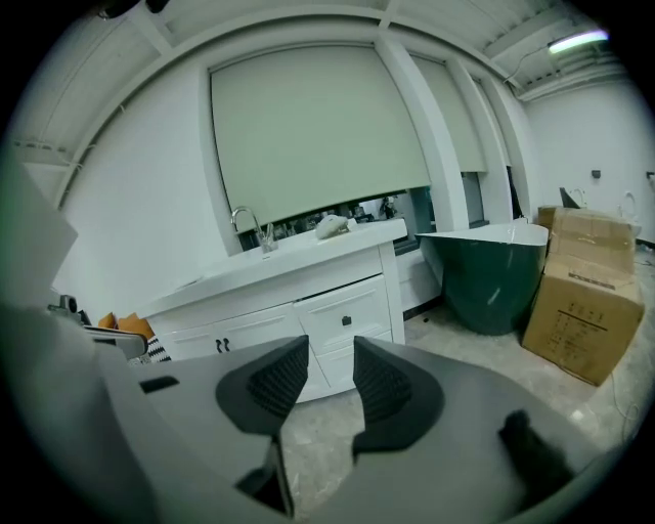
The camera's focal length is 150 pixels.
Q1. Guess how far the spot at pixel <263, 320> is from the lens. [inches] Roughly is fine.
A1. Its depth is about 18 inches.

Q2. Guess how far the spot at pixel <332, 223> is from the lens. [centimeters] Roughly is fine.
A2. Around 74 centimeters.

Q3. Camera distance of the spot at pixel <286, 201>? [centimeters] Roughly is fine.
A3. The depth is 100 centimeters.

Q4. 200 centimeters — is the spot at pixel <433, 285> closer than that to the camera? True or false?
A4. True.

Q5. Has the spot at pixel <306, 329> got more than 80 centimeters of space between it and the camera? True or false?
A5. False.

